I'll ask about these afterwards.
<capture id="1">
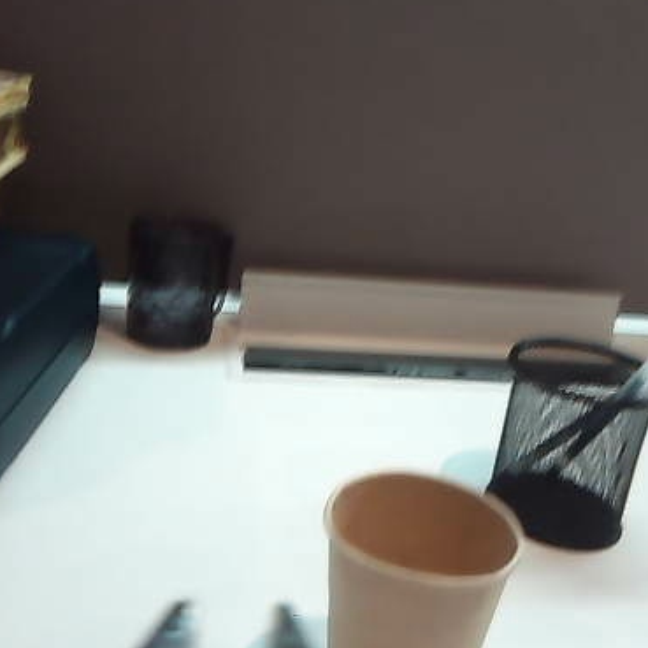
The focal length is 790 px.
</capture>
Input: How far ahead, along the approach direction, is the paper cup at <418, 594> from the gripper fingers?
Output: 13.2 cm
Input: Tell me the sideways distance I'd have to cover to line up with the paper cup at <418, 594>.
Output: Right 4.6 cm
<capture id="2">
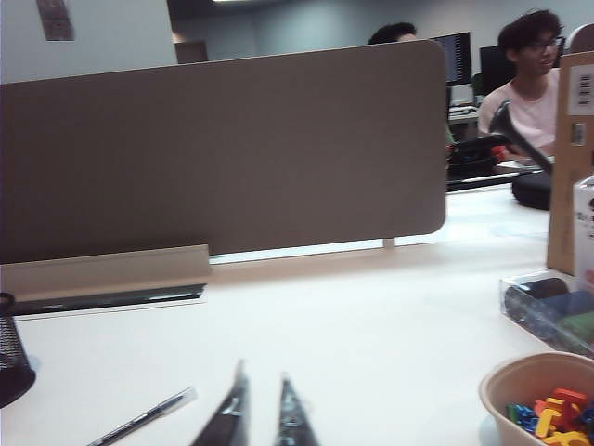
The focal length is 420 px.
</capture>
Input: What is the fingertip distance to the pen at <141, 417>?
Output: 35.7 cm
